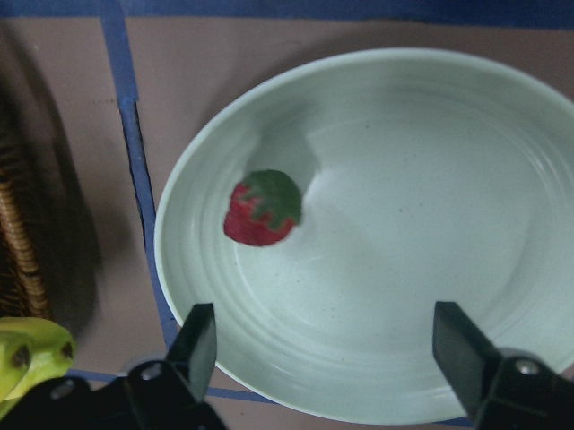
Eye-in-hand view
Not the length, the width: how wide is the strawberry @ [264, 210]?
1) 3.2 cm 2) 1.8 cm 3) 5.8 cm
1
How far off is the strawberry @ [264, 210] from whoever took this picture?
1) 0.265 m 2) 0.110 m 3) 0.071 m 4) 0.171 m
4
